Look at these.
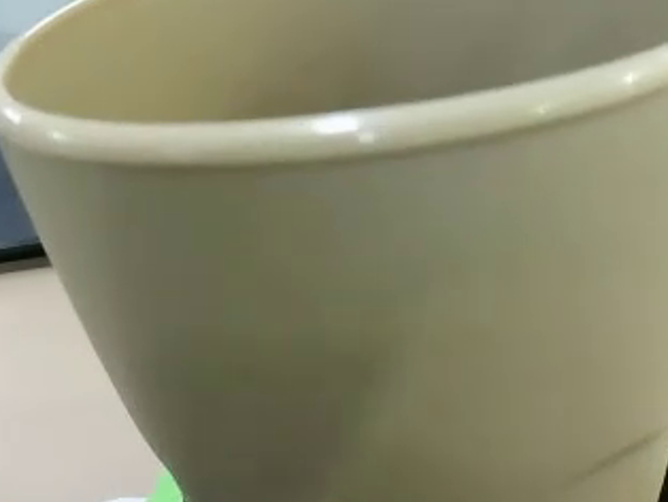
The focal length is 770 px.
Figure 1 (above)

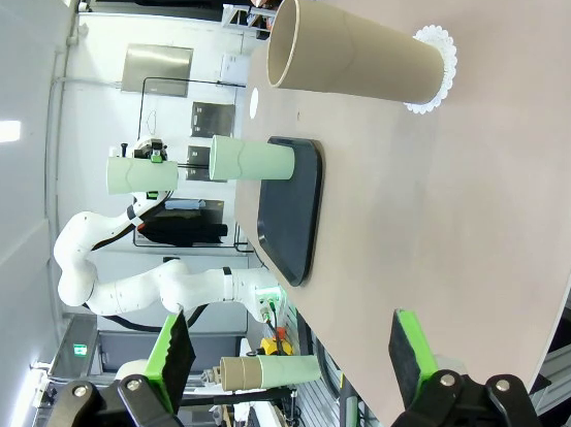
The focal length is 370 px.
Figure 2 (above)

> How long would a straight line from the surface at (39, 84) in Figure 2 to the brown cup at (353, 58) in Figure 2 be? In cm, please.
391.6
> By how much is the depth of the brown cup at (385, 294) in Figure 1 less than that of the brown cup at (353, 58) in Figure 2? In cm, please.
23.4
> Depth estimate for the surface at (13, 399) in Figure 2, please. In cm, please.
252.5
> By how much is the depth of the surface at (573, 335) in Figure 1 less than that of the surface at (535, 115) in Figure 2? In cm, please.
16.7
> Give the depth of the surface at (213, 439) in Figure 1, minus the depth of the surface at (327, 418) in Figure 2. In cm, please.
-76.1
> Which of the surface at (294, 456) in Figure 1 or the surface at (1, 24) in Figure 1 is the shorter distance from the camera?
surface at (294, 456) in Figure 1
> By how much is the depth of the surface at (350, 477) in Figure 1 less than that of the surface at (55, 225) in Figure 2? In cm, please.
373.4
